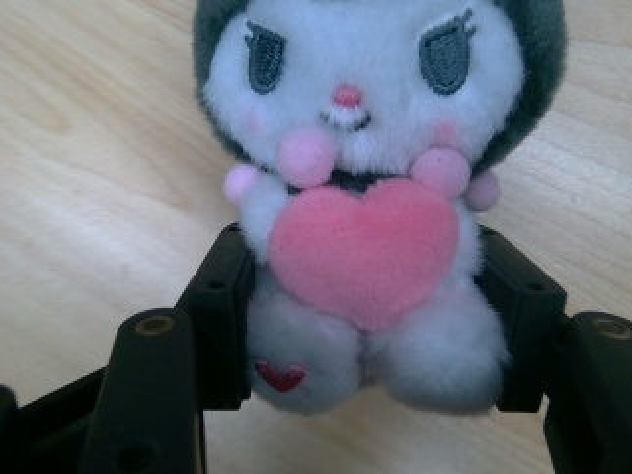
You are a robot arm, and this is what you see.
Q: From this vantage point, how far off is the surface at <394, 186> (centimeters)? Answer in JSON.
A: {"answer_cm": 6.0}
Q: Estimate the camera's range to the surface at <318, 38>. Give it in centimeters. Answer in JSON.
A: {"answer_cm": 6.0}
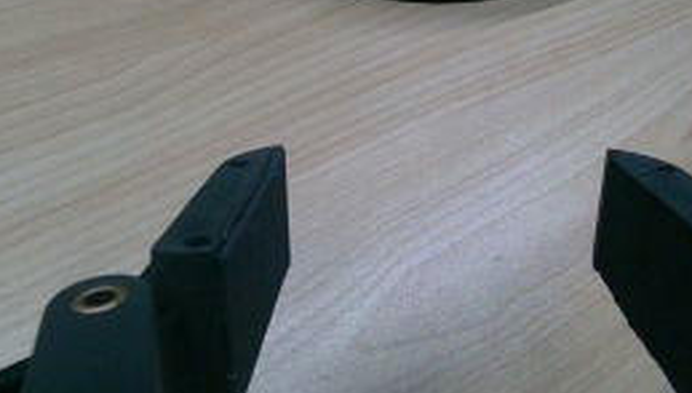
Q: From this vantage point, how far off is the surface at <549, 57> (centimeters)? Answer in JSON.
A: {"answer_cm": 20.4}
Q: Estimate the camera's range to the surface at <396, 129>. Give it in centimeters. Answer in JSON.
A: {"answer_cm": 18.3}
